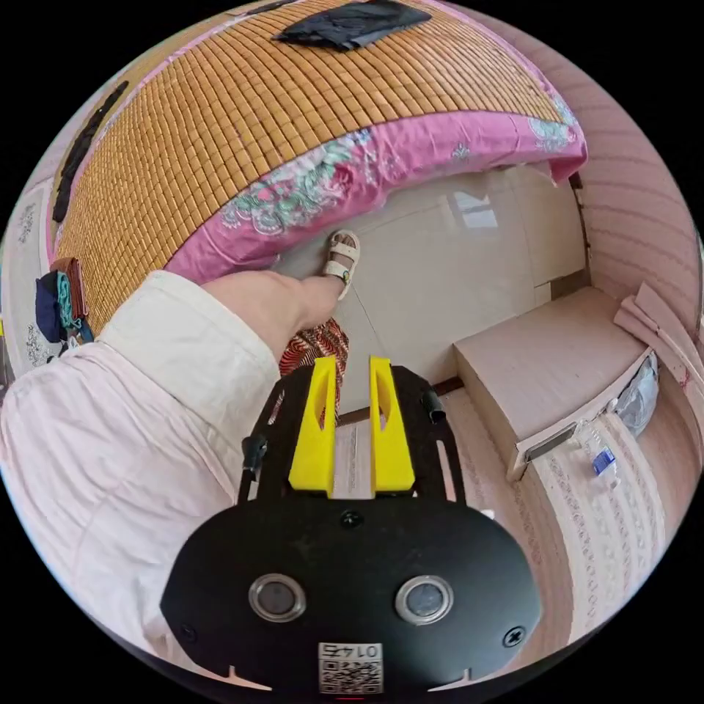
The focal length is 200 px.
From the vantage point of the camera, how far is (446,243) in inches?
31.12

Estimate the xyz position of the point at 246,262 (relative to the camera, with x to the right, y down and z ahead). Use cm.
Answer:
(-25.3, -22.3, 41.3)

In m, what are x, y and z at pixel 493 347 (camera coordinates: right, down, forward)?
(0.691, -0.054, 0.882)

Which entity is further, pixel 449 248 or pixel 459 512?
pixel 449 248

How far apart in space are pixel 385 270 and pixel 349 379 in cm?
63.7

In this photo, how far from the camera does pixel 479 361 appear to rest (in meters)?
0.86

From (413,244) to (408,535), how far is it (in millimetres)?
967

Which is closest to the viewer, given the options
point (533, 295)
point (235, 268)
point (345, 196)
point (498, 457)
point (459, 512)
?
point (459, 512)

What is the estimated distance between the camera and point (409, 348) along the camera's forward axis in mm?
1081

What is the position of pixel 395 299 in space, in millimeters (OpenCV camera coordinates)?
(198, -278, 940)

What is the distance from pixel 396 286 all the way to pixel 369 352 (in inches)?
14.58

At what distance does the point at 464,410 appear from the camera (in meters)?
1.00

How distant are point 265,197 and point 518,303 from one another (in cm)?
127.1

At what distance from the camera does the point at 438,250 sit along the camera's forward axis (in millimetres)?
810

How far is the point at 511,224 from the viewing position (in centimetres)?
70.6

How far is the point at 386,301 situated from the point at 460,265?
40.4cm

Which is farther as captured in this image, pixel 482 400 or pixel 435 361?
pixel 435 361

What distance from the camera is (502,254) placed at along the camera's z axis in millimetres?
796

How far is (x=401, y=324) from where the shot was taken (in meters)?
1.01

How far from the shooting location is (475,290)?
2.960 ft

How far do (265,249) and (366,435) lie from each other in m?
1.10

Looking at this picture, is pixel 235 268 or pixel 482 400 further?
pixel 482 400

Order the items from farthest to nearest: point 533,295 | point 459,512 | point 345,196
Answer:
point 533,295 > point 345,196 > point 459,512
